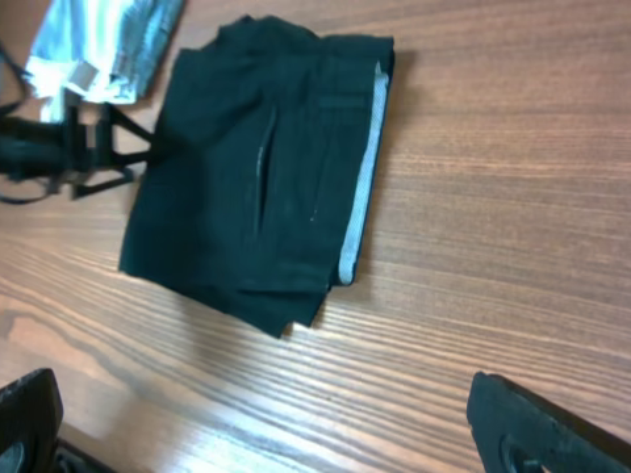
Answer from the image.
<question>distance left right from fingers to the black garment at (246,199)? Tell me briefly.</question>
<answer>Probably 2.9 cm to the left.</answer>
<question>What forward distance along the gripper's axis separates the fingertips from the black garment at (246,199)? Tell me briefly.</question>
<answer>32.8 cm forward.</answer>
